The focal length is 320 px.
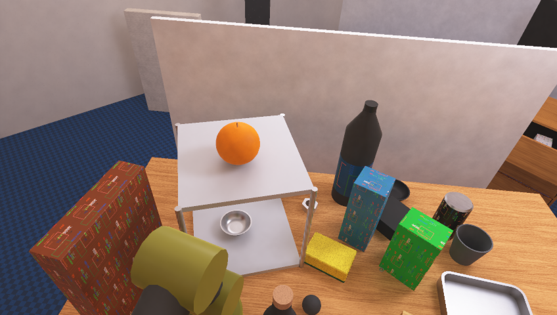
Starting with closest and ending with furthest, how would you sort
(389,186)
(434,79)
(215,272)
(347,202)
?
(215,272) → (389,186) → (347,202) → (434,79)

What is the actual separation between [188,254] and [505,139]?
1153 mm

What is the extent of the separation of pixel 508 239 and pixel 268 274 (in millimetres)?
639

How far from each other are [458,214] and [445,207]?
0.100 feet

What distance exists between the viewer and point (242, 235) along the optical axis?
0.807m

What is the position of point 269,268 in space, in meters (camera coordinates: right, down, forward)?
(-0.020, 0.255, 0.743)

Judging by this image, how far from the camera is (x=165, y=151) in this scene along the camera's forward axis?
2466mm

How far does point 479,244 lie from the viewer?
2.575 feet

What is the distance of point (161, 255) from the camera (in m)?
0.423

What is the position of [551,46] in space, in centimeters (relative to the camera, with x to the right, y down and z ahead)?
(178.5, -72.8, 211.1)

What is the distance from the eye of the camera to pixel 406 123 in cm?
110.8

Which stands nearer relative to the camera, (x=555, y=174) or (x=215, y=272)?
(x=215, y=272)

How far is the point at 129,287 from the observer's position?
2.090 ft

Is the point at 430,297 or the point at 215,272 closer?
the point at 215,272

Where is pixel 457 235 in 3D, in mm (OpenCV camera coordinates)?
(420, 184, 758)

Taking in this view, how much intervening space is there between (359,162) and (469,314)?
40.1 centimetres

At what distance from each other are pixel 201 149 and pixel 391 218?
20.11 inches

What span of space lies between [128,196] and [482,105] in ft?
3.482

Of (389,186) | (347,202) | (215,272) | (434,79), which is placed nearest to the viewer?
(215,272)

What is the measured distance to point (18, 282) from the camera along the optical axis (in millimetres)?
1649

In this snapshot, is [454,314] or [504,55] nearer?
[454,314]

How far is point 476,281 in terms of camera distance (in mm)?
729

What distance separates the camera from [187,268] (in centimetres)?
41.2
